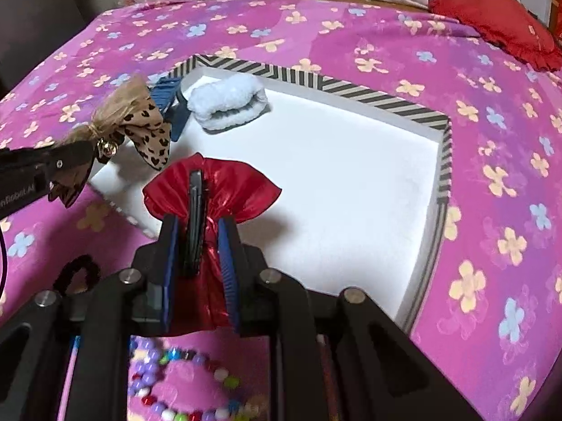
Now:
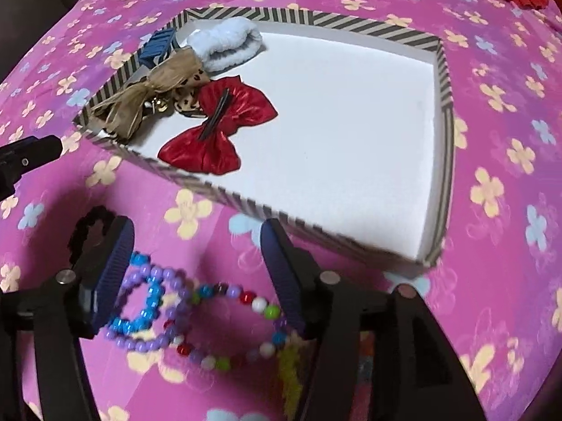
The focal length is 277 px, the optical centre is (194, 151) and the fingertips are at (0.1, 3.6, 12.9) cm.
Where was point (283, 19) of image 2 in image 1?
[292, 80]
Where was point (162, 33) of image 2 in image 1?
[168, 82]
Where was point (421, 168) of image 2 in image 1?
[404, 258]
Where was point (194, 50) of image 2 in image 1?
[196, 107]
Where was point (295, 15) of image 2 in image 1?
[304, 78]
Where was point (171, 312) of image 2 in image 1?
[140, 367]
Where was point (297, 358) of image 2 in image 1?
out of view
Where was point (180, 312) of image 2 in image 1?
[148, 370]
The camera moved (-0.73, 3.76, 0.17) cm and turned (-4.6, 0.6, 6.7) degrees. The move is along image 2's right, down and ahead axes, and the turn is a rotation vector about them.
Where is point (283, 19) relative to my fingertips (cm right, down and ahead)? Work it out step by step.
Same point in image 1: (292, 80)
Lens distortion: too large to triangulate
Depth by eye ≈ 28.3 cm
Right of the camera ≈ 10.4 cm
Down from the camera ≈ -15.4 cm
Offset = (right, down, depth) − fingertips = (10.4, -15.4, 28.3) − (0.1, 3.6, 12.9) = (10.3, -19.0, 15.4) cm
Between the fingers? no
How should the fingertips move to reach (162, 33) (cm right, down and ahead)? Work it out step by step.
Same point in image 1: (168, 82)
Lens distortion: too large to triangulate
Depth by eye ≈ 29.8 cm
Right of the camera ≈ -3.6 cm
Down from the camera ≈ -13.7 cm
Offset = (right, down, depth) − fingertips = (-3.6, -13.7, 29.8) − (0.1, 3.6, 12.9) = (-3.7, -17.3, 16.9) cm
Between the fingers? no
